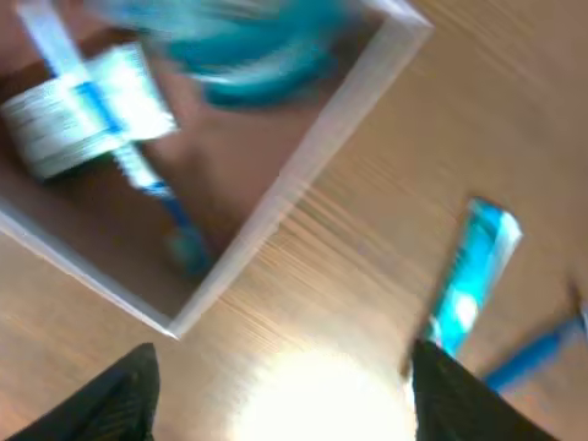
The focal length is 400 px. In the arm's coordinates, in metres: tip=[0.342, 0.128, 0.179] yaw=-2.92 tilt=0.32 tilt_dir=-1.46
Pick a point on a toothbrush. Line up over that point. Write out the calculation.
Toothbrush: at (120, 135)
Where the gripper would land: (267, 239)
Gap right in the picture ≈ -0.093 m
Gap up in the picture ≈ 0.070 m
Picture right, in the arm's axes = (cos(yaw), sin(yaw)) = (cos(-2.92), sin(-2.92)) = (-0.976, -0.220)
Picture up, in the arm's axes = (-sin(yaw), cos(yaw)) = (0.220, -0.976)
Move = gap right × picture right + gap up × picture up = -0.093 × (-0.976, -0.220) + 0.070 × (0.220, -0.976) = (0.106, -0.048) m
Goal = tip + move = (0.342, 0.128) + (0.106, -0.048) = (0.448, 0.080) m
Distance to move = √(0.106² + (-0.048)²) = 0.116 m
Already lined up (within 0.02 m)? 0.116 ≥ 0.02, so no
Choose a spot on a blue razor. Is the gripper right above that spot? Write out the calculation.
Blue razor: at (544, 343)
Where the gripper would land: (267, 239)
Gap right in the picture ≈ 0.206 m
Gap up in the picture ≈ -0.077 m
Picture right, in the arm's axes = (cos(yaw), sin(yaw)) = (cos(-2.92), sin(-2.92)) = (-0.976, -0.220)
Picture up, in the arm's axes = (-sin(yaw), cos(yaw)) = (0.220, -0.976)
Move = gap right × picture right + gap up × picture up = 0.206 × (-0.976, -0.220) + (-0.077) × (0.220, -0.976) = (-0.218, 0.030) m
Goal = tip + move = (0.342, 0.128) + (-0.218, 0.030) = (0.124, 0.158) m
Distance to move = √((-0.218)² + 0.030²) = 0.220 m
Lined up (within 0.02 m)? 0.220 ≥ 0.02, so no
